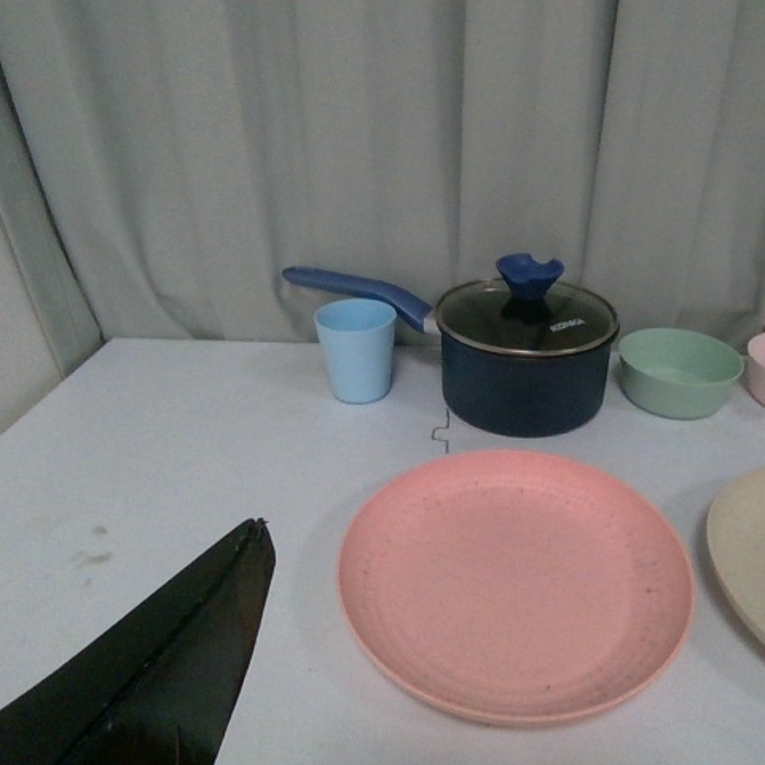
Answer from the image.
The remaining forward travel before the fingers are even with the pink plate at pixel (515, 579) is 233 millimetres.
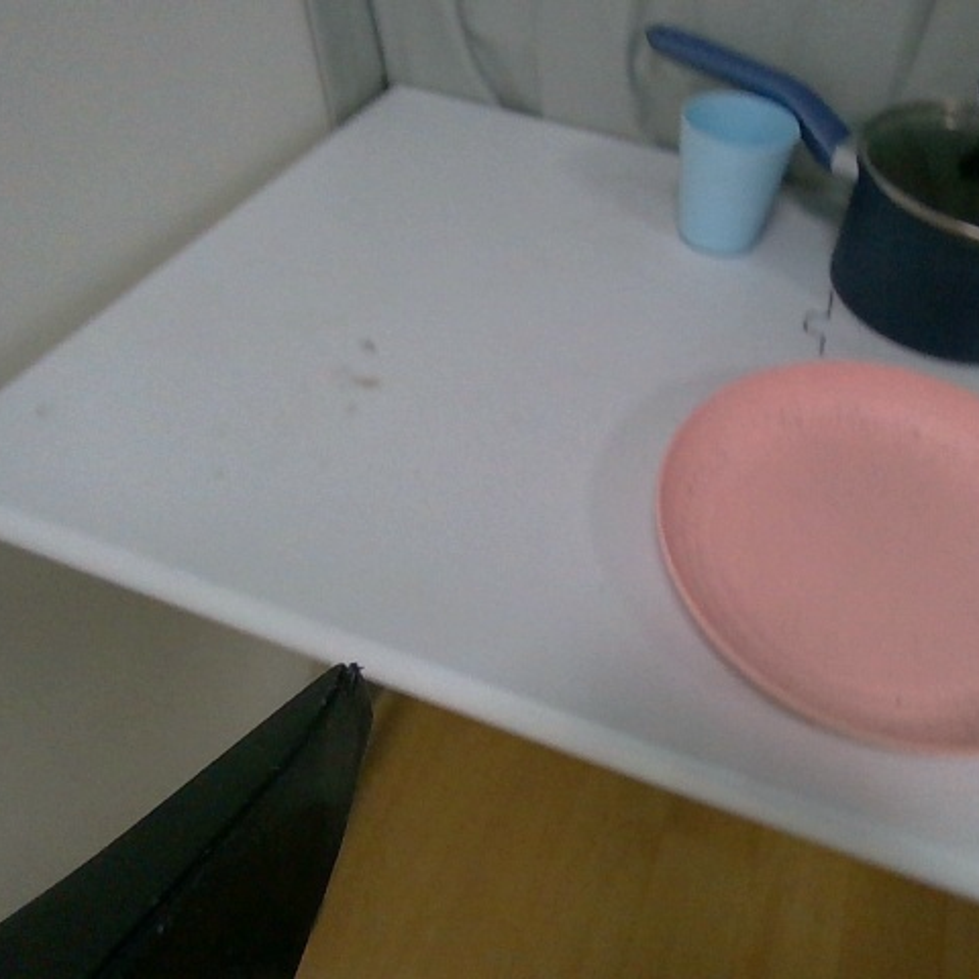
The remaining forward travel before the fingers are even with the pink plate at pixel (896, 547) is 264 millimetres.
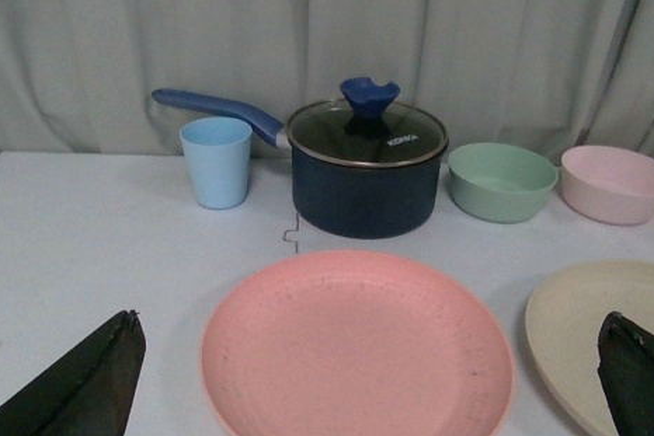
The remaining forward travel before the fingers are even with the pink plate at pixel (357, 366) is 230 millimetres.
